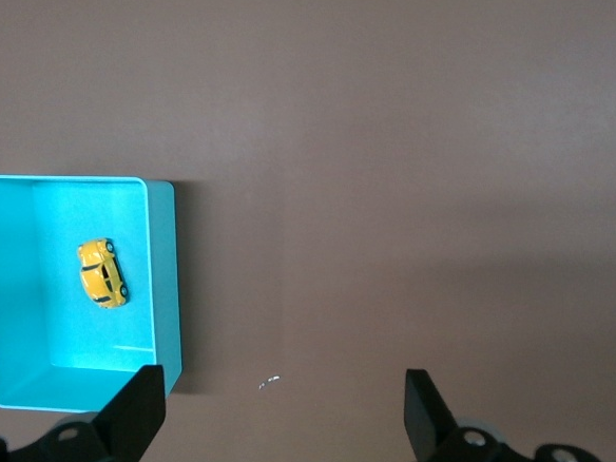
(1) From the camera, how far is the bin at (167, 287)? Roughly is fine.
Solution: 571 millimetres
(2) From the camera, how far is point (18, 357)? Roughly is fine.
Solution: 597 millimetres
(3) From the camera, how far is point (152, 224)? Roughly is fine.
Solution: 521 millimetres
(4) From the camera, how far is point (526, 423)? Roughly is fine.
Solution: 601 millimetres
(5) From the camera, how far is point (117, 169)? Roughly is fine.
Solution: 600 millimetres
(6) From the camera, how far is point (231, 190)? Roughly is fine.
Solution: 588 millimetres
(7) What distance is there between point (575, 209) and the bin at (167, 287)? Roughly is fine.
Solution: 570 millimetres
